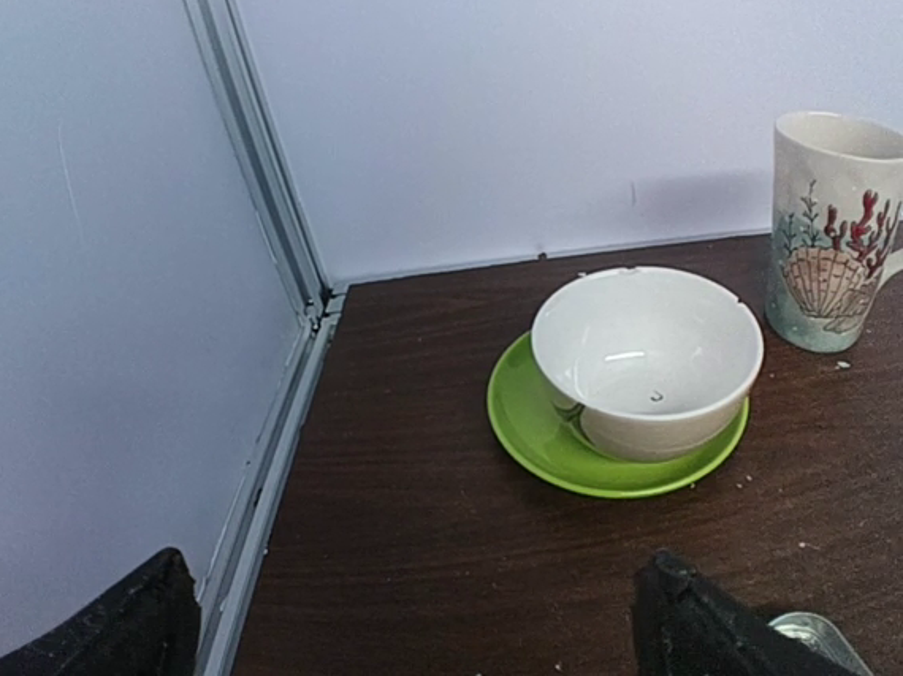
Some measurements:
1. To get the shell-print mug to the white bowl seen at <647, 352>, which way does it have to go in the frame: down or up?
down
2. In the camera view, which way is the white bowl seen at <647, 352> from the shell-print mug: left or right?
left
3. From the camera's viewpoint, is the green saucer seen at <528, 426> to the left of the gripper?
No
4. In this photo, would you say the green saucer seen at <528, 426> is down or up from the shell-print mug?
down
